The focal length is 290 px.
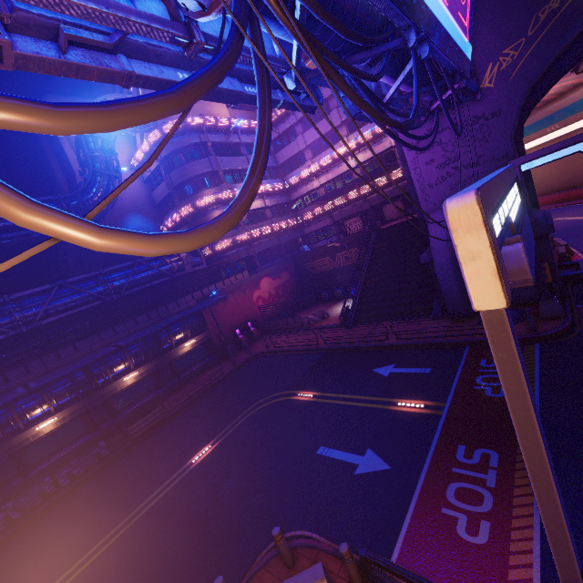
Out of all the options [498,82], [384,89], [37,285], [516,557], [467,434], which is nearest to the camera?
[516,557]

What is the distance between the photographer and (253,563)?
794cm

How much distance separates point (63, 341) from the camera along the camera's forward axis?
19953 millimetres

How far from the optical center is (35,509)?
14.4 m

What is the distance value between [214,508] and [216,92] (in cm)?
1249

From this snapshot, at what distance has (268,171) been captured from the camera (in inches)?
1453

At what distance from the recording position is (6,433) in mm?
16797

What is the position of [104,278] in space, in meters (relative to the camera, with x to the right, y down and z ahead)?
(-13.41, -0.95, 20.88)

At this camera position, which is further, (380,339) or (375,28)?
(380,339)

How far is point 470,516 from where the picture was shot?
7.03 meters

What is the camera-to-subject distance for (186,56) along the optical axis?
4.52 metres

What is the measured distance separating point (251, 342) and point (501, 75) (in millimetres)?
25400

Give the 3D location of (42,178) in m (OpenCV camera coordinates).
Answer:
(-34.19, -15.56, 40.00)

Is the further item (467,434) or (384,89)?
(384,89)

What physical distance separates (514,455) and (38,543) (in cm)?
1822

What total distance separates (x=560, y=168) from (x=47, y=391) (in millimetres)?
55227

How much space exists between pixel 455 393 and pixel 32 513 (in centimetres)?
2040

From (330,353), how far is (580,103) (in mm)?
37090

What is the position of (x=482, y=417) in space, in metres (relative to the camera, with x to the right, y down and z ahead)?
(6.34, 4.19, 9.68)

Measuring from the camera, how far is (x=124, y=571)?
9.26m

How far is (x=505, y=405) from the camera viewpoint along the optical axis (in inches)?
385

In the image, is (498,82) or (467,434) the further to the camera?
(498,82)

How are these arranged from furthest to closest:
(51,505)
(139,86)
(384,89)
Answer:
(51,505)
(384,89)
(139,86)
